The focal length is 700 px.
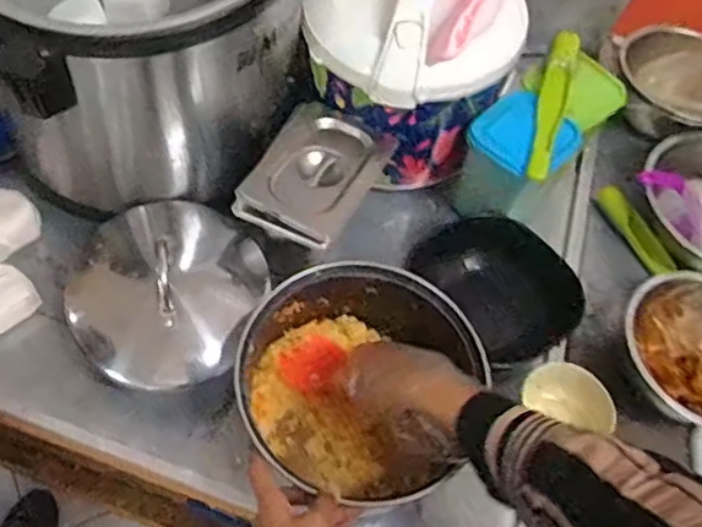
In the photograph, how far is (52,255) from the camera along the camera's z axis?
2.712 ft

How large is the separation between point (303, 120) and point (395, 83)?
0.375ft

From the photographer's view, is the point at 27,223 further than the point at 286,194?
Yes

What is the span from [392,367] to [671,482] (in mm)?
231

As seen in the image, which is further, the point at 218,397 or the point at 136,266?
the point at 136,266

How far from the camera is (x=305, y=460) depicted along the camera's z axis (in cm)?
74.8

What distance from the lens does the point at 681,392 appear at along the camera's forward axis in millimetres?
823

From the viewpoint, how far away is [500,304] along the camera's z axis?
0.87 meters

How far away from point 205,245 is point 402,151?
0.27 m

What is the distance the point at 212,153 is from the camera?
81.6cm

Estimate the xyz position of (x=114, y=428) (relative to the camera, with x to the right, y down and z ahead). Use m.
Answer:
(-0.273, 0.191, 0.779)

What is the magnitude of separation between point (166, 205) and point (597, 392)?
0.53 meters

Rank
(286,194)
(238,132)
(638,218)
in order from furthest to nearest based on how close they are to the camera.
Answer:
1. (638,218)
2. (238,132)
3. (286,194)

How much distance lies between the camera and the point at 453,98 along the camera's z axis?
2.604 ft

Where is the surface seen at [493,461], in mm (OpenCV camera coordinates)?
(106, 152, 564)

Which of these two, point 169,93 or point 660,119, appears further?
point 660,119

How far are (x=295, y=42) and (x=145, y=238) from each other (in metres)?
0.30

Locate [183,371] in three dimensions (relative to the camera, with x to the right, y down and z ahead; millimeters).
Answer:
(-201, 130, 817)

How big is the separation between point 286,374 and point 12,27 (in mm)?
442

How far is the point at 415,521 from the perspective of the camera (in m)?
0.74

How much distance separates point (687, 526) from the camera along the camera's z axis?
0.45 m

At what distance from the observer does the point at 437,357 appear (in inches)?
24.84

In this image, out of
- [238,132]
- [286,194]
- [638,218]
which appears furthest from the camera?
[638,218]
